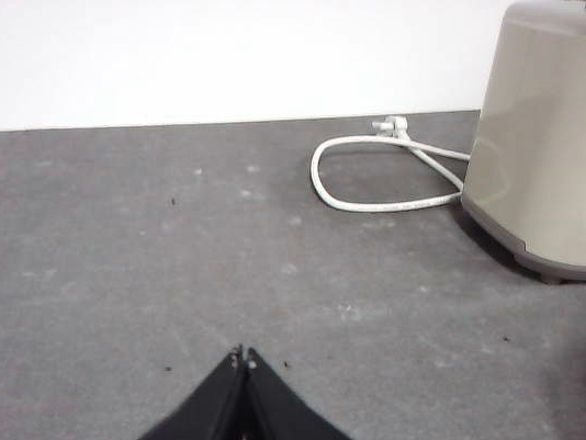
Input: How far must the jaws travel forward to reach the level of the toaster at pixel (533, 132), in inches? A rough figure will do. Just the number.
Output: 10
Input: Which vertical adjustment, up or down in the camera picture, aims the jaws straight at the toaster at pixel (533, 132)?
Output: up
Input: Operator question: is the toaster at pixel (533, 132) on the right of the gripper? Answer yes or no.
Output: Yes.
